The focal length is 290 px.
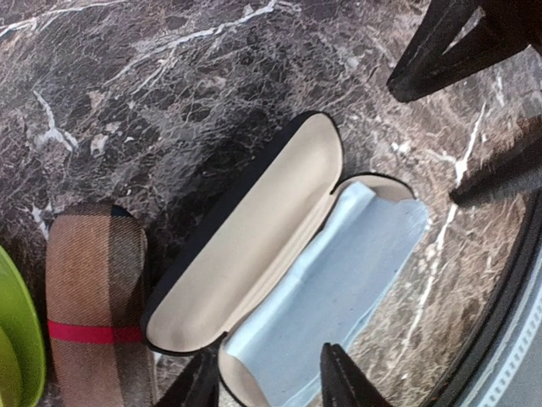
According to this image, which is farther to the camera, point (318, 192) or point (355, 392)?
point (318, 192)

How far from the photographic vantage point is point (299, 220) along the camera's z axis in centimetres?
17.6

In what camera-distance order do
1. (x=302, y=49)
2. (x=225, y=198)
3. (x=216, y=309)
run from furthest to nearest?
(x=302, y=49)
(x=216, y=309)
(x=225, y=198)

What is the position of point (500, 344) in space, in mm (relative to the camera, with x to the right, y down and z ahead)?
(246, 145, 207)

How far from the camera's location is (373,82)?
212 millimetres

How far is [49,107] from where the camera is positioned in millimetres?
167

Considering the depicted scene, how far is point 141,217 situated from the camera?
0.564 ft

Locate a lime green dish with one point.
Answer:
(13, 330)

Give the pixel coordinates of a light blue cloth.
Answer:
(339, 271)

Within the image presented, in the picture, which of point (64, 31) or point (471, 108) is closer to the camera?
point (64, 31)

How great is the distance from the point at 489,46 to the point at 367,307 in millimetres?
136

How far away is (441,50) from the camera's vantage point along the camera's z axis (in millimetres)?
87

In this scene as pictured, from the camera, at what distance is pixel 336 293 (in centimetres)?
15.3

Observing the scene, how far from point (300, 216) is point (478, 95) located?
0.812 ft

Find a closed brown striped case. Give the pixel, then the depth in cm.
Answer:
(97,289), 13.0 cm

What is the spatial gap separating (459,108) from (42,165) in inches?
14.07

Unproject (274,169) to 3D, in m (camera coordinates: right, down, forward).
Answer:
(0.005, -0.017, 0.141)

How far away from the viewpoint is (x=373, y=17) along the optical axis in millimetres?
223

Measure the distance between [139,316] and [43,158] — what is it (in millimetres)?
131

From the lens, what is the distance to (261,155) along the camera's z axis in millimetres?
139
